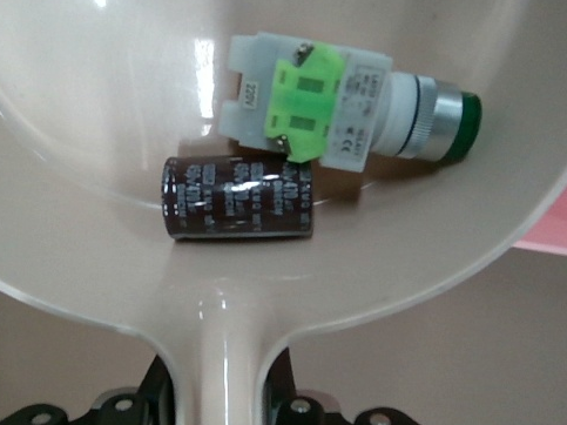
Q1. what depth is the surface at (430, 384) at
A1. It's about 407 mm away.

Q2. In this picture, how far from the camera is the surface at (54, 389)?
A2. 444 mm from the camera.

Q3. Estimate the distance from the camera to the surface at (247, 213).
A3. That's 166 mm.

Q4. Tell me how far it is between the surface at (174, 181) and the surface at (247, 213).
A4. Straight line: 29 mm.

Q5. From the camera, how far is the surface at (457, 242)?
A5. 144 mm.

